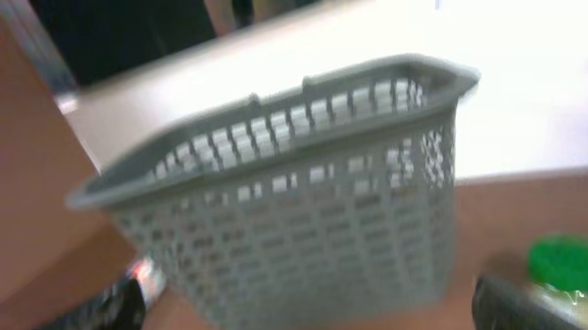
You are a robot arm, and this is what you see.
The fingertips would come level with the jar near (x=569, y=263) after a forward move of 18.0 centimeters.
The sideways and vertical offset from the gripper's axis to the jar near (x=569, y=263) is 25.8 centimeters right and 14.0 centimeters down.
